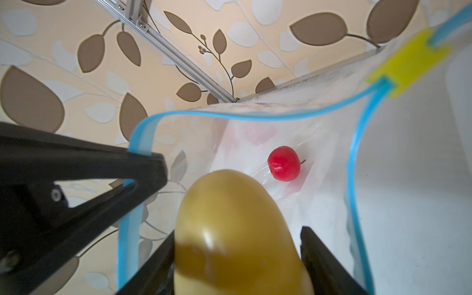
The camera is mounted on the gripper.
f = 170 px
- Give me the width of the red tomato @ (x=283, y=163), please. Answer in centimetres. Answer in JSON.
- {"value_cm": 6.5}
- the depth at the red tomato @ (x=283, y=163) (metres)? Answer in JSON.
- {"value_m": 0.316}
